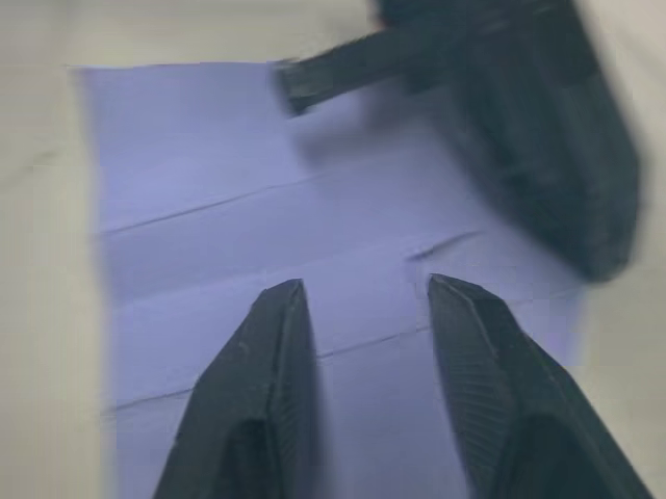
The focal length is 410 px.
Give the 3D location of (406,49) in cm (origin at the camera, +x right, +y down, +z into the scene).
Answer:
(1.9, -5.1, 10.4)

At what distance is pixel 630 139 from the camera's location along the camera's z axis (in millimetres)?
92

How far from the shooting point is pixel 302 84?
0.10 meters

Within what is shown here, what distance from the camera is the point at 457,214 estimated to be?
11.9cm

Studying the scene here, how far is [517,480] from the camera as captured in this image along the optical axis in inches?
2.40

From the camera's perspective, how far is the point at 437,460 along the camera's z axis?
8.3cm

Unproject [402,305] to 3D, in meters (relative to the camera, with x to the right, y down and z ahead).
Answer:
(0.017, 0.014, 0.099)

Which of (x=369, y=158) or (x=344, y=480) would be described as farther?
(x=369, y=158)

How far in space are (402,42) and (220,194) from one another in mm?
66

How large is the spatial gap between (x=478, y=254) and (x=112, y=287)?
0.328 feet

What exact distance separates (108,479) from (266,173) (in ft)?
0.29

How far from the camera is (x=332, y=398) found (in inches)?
3.58

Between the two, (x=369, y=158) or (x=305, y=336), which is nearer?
(x=305, y=336)

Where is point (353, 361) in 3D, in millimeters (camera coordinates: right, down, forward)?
(5, 27, 95)

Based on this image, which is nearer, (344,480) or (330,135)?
(344,480)

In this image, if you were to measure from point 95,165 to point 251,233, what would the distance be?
0.06 m

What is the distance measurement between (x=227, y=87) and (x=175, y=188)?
44mm

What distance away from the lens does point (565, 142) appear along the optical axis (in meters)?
0.09

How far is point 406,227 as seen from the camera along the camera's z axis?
118 millimetres

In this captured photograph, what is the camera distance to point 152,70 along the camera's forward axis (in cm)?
14.9

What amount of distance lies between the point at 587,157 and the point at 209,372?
0.09 m
